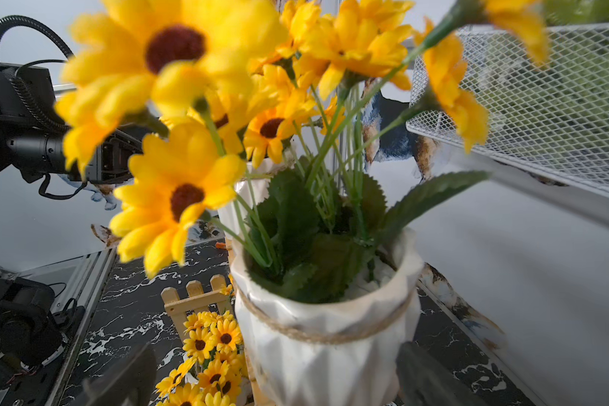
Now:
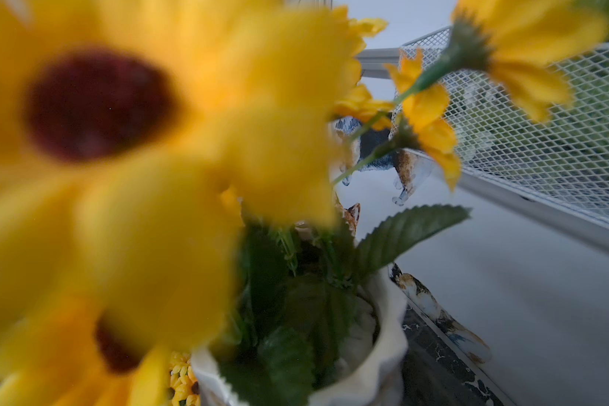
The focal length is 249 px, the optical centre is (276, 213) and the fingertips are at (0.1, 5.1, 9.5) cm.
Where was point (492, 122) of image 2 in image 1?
[503, 103]
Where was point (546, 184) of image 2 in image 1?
[552, 158]
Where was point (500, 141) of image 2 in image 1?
[510, 120]
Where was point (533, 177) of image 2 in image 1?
[541, 153]
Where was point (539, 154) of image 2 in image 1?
[546, 130]
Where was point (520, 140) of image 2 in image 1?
[529, 118]
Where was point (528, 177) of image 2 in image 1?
[535, 154]
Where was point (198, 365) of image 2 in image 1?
[233, 267]
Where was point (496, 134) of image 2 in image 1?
[506, 114]
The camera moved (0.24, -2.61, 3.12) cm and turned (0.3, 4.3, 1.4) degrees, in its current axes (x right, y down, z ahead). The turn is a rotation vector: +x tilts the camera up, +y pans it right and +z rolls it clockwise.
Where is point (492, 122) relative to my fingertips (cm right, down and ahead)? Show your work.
Same point in image 1: (503, 103)
Lens distortion: small
Corrected for the turn = (503, 103) rotated by (-0.3, -4.3, -1.4) degrees = (468, 106)
Disparity in x = 468 − 492 = -24 px
Pixels from centre = 468 − 276 = 192 px
Depth = (focal length × move right − pixels from centre × move ahead) / disparity = (249 × 0.24 − 192 × 3.12) / (-24) = (59.76 − 599.04) / (-24) = -539.28 / (-24) = 22.5 cm
Right of the camera ≈ 19.7 cm
Down from the camera ≈ -7.7 cm
Offset = (right, down, depth) − fingertips = (19.7, -7.7, 22.5) − (0.1, 5.1, 9.5) = (19.6, -12.8, 13.0) cm
Would the fingertips close on that exact spot? no
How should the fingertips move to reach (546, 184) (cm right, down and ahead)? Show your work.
Same point in image 1: (552, 158)
Lens distortion: small
Corrected for the turn = (552, 158) rotated by (-0.3, -4.3, -1.4) degrees = (512, 157)
Disparity in x = 512 − 546 = -34 px
Pixels from centre = 512 − 276 = 236 px
Depth = (focal length × move right − pixels from centre × move ahead) / disparity = (249 × 0.24 − 236 × 3.12) / (-34) = (59.76 − 736.32) / (-34) = -676.56 / (-34) = 19.9 cm
Right of the camera ≈ 21.8 cm
Down from the camera ≈ -2.2 cm
Offset = (right, down, depth) − fingertips = (21.8, -2.2, 19.9) − (0.1, 5.1, 9.5) = (21.7, -7.3, 10.4) cm
Would the fingertips close on that exact spot? no
